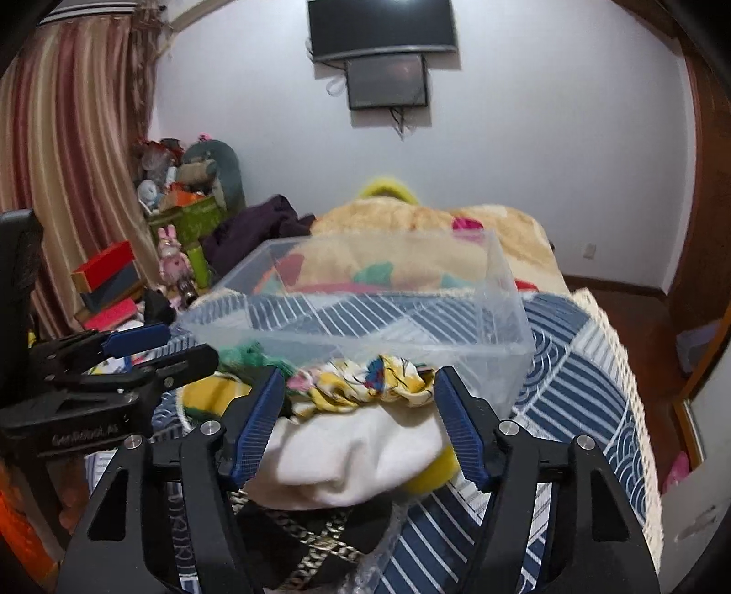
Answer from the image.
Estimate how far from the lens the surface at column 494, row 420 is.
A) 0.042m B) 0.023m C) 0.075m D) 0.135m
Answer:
C
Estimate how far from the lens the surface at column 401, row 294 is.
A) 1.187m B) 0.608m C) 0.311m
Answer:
C
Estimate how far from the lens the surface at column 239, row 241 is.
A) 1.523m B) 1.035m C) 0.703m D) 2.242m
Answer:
C
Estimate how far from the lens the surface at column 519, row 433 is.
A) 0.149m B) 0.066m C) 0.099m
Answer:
B
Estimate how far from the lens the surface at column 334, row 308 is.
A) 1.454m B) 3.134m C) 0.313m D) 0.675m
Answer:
C
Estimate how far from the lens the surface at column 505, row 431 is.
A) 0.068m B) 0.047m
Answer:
A
